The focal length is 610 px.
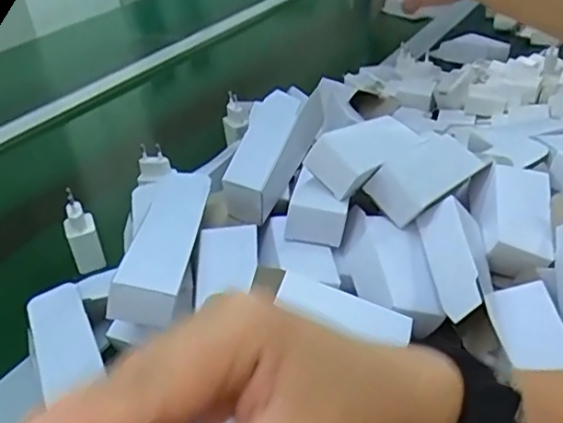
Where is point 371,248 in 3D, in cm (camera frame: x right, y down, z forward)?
(6.5, 2.7, 44.5)

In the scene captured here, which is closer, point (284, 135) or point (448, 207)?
point (448, 207)

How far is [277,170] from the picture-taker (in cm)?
54.8

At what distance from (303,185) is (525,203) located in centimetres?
16.7

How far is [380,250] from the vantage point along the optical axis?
1.438ft

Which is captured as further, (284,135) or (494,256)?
(284,135)

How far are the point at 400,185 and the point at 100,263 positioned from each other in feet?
1.040

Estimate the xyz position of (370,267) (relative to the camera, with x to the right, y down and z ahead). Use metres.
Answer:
(0.064, 0.040, 0.438)

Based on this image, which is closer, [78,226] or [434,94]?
[78,226]

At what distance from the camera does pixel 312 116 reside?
0.546 meters

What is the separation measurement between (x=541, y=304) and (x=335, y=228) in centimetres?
15.1

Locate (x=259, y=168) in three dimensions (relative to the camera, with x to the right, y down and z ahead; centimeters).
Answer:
(-2.0, -3.9, 55.3)

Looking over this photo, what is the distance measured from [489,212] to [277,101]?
0.199 m

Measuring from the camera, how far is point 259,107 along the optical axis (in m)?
0.543

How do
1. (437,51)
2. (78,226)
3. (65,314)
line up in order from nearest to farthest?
(65,314), (78,226), (437,51)

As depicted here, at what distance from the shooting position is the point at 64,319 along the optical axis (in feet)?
1.559

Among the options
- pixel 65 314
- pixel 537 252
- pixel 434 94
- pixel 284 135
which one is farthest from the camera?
pixel 434 94

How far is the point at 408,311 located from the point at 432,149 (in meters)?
0.142

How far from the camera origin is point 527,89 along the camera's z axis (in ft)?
2.388

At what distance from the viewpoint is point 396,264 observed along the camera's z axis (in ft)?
1.397

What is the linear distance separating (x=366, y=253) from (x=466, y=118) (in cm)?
35.0

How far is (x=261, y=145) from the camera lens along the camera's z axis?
55.1 cm

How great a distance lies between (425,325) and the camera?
1.333 feet
